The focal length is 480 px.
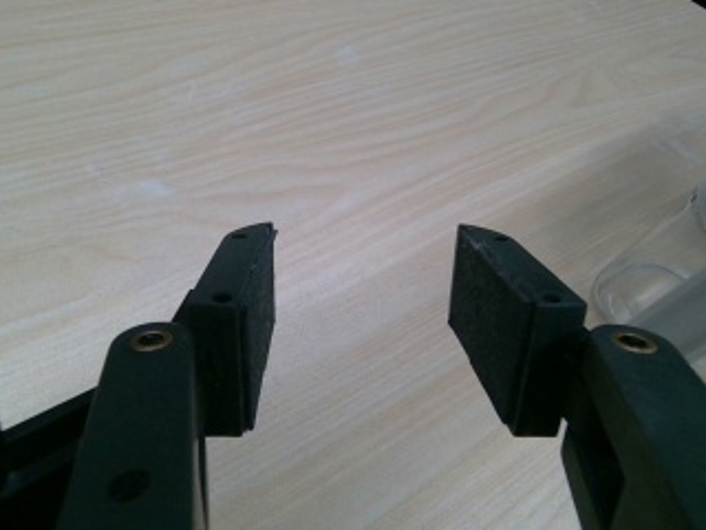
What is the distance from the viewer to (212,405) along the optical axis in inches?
3.30

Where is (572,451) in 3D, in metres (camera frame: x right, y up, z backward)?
(0.035, -0.030, -0.078)

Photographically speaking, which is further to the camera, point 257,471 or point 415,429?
point 415,429

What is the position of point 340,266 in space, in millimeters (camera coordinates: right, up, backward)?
(-6, -1, -217)

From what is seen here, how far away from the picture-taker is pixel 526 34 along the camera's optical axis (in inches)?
15.28

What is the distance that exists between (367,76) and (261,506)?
255mm

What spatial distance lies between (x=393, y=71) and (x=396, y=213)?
0.125m

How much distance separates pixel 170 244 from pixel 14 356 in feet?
0.234

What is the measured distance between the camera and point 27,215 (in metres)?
0.197

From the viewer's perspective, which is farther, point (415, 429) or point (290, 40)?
point (290, 40)

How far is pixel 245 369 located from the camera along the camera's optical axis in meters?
0.083

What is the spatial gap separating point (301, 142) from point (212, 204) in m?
0.065

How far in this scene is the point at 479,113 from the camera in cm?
31.0

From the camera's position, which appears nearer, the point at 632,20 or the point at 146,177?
the point at 146,177

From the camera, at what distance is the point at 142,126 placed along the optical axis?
0.240 meters

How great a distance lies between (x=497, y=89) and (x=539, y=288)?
0.930 ft

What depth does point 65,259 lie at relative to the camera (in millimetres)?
189

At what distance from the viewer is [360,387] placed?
18.6 cm

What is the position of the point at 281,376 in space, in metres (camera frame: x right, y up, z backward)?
(-0.027, -0.042, -0.181)

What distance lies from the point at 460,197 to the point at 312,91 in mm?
109

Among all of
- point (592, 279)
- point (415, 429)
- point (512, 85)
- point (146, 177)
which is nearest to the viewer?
point (415, 429)

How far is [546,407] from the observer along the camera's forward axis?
3.43 inches

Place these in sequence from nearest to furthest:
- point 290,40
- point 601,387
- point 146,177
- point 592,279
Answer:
point 601,387 < point 146,177 < point 592,279 < point 290,40
